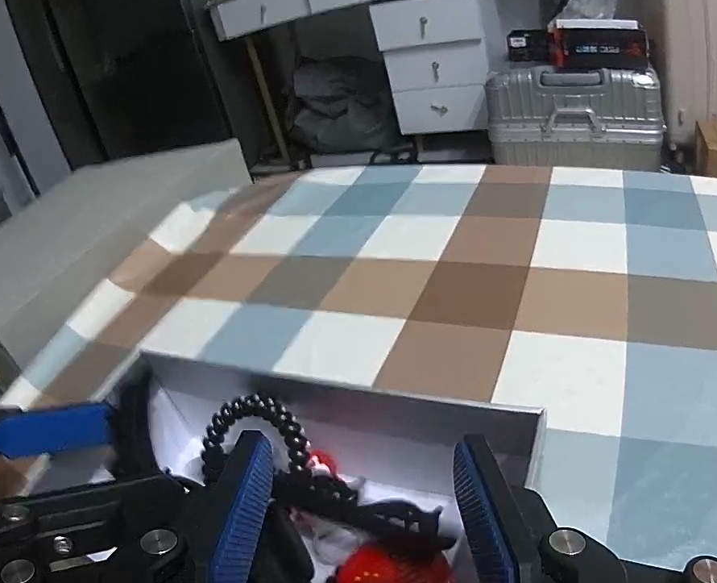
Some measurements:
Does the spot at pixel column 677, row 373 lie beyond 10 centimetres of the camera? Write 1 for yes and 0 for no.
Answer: 1
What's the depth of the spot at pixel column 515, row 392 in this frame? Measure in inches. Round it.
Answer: Looks like 9 inches.
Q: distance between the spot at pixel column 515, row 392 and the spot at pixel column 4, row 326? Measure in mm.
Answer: Straight line: 395 millimetres.
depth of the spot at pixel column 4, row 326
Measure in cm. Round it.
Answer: Roughly 34 centimetres from the viewpoint.
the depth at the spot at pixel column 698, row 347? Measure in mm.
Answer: The camera is 215 millimetres from the spot at pixel column 698, row 347.
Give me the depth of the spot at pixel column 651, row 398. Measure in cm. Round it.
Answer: It's roughly 20 centimetres from the lens.
